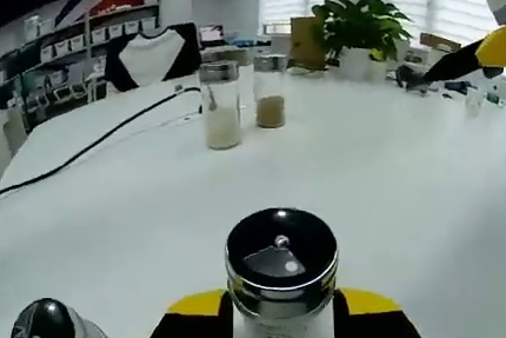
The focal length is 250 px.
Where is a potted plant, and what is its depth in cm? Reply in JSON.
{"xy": [357, 28], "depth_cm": 75.2}
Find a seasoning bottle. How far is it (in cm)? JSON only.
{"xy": [268, 66], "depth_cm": 35.6}
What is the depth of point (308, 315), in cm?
8.5
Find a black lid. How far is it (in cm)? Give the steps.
Location: (279, 249)
Edges: (226, 247), (337, 247)
Span in pixels = 337 - 226 = 111 px
Actual span ≈ 4.1 cm
Depth = focal length · actual span / span in pixels = 250 · 4.1 / 111 = 9.2 cm
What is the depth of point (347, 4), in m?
0.741
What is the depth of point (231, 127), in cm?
33.7
